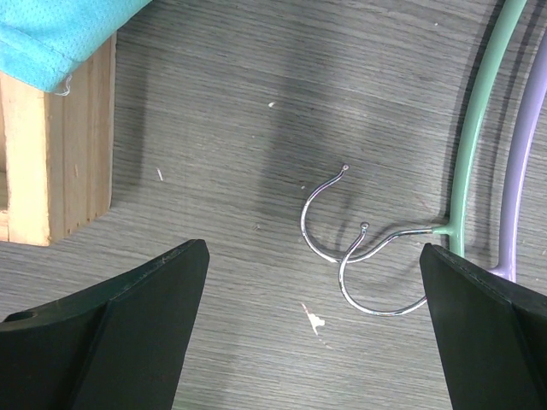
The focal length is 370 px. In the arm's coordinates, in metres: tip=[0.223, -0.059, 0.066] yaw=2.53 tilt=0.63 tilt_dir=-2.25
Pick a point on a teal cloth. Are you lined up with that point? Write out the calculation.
Teal cloth: at (44, 34)
Where the gripper would land if lowered vertically: (308, 216)
Gap right in the picture ≈ -0.089 m
Gap up in the picture ≈ 0.080 m
Picture right, in the arm's axes = (cos(yaw), sin(yaw)) = (cos(2.53), sin(2.53)) = (-0.819, 0.574)
Picture up, in the arm's axes = (-sin(yaw), cos(yaw)) = (-0.574, -0.819)
Move = gap right × picture right + gap up × picture up = -0.089 × (-0.819, 0.574) + 0.080 × (-0.574, -0.819) = (0.027, -0.117) m
Target = tip + move = (0.223, -0.059) + (0.027, -0.117) = (0.250, -0.176) m
Distance to move = √(0.027² + (-0.117)²) = 0.120 m
Lined up (within 0.02 m)? 0.120 ≥ 0.02, so no
